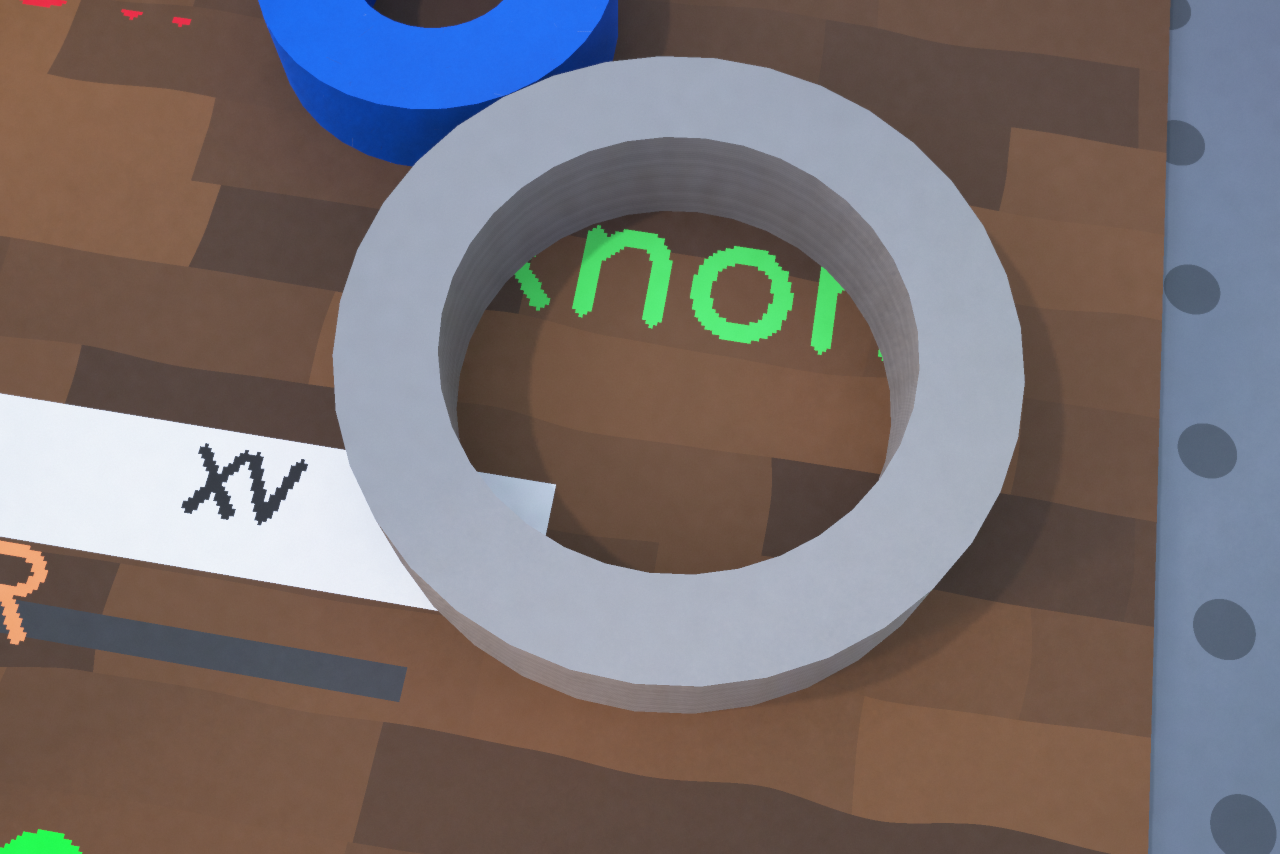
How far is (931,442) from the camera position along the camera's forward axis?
0.20 m

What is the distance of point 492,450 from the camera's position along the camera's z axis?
225 mm

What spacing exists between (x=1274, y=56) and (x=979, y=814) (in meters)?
0.16

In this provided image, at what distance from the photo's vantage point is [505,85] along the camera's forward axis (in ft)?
0.76

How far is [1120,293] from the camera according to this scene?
0.24 meters

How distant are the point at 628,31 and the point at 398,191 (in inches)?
2.69

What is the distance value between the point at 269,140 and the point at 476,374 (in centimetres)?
6.4

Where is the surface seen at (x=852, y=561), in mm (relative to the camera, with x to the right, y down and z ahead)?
(31, 20, 194)

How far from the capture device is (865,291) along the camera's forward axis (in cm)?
22.9

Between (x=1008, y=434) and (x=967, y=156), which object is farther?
(x=967, y=156)

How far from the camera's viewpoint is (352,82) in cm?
23.0

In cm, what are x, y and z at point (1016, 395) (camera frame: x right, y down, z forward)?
(5.9, -0.5, 20.4)

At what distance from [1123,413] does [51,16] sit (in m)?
0.22

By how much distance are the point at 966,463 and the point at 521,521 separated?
0.07 meters

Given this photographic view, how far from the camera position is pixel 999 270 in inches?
8.34

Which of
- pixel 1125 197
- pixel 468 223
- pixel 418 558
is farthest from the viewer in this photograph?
pixel 1125 197

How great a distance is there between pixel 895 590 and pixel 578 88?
100mm

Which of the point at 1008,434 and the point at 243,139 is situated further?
the point at 243,139

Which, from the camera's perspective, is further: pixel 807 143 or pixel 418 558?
pixel 807 143

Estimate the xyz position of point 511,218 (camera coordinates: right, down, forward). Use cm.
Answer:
(-2.2, -3.5, 22.2)

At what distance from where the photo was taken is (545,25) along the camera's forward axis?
235 mm

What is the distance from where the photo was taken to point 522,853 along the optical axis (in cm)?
20.1

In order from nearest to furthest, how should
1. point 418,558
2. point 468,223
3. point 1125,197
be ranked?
point 418,558, point 468,223, point 1125,197
